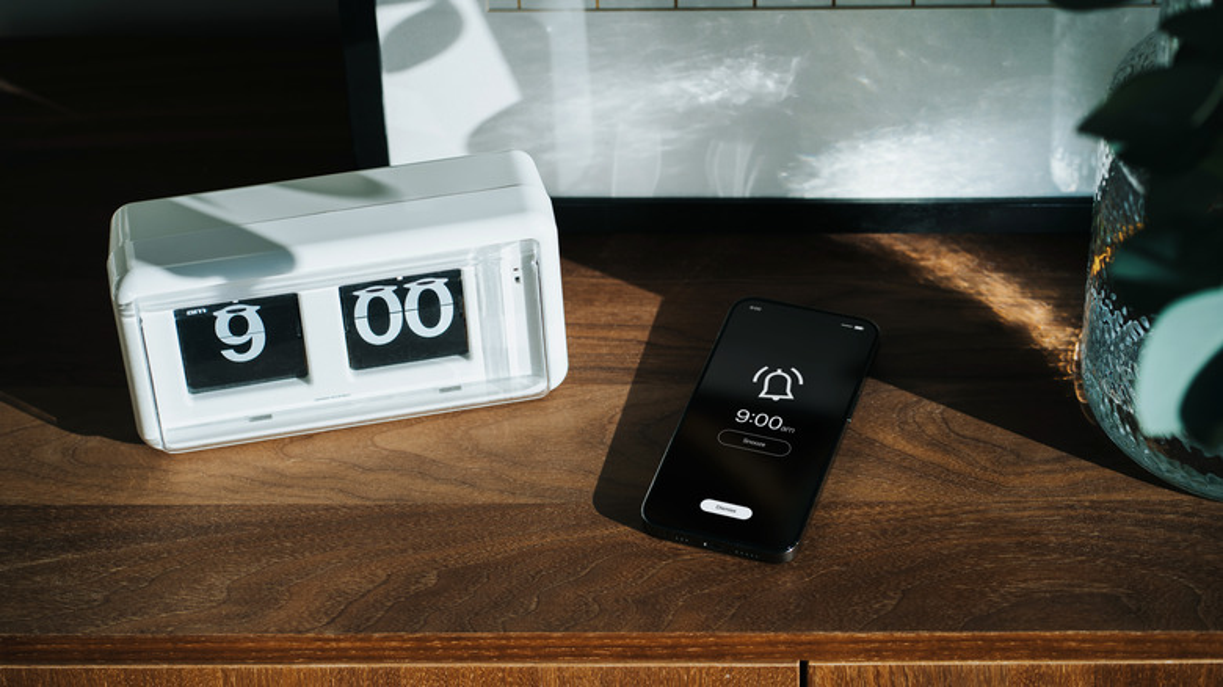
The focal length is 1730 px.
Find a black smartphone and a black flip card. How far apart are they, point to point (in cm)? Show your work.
Black smartphone: pixel (761, 430), depth ≈ 79.9 cm
Black flip card: pixel (240, 342), depth ≈ 79.4 cm
Gap across the image ≈ 24.2 cm
Depth gap = 79.9 − 79.4 = 0.5 cm
Distance = √(gap across the image² + depth gap²) = √(24.2² + 0.5²) = 24.2 cm
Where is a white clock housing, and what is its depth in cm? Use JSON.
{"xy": [339, 300], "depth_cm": 79.1}
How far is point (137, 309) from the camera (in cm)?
76.4
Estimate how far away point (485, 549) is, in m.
0.751
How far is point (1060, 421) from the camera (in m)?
0.810
